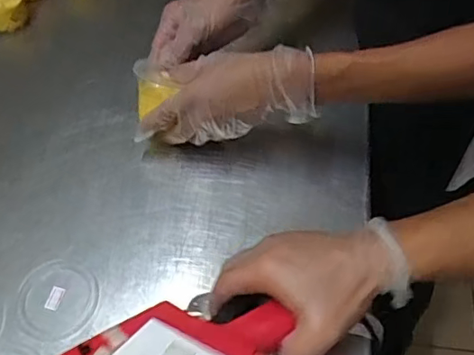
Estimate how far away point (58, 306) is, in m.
0.476
